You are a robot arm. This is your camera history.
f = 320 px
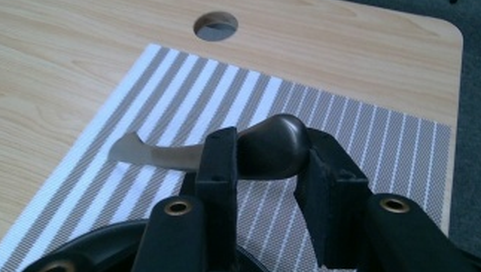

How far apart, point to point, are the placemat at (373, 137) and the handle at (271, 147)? They're about 0.203 m apart.
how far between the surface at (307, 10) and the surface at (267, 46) roughly 0.071 m
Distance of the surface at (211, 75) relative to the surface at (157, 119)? Somewhere around 0.070 m.
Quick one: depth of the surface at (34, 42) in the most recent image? Looks like 0.360 m.
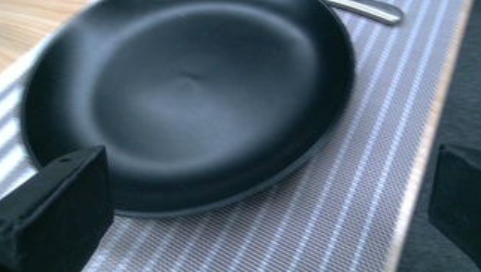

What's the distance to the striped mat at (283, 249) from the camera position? Maybe 0.163 m.
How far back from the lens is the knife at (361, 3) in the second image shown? 0.258 m from the camera.
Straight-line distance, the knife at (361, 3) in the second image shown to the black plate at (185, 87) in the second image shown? The distance is about 0.158 m.
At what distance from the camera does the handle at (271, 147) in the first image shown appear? That's 0.100 m.
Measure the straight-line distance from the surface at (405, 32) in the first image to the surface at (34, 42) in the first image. About 0.405 m apart.
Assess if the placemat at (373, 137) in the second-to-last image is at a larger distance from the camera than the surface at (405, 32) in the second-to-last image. no
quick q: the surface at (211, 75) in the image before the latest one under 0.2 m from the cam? no
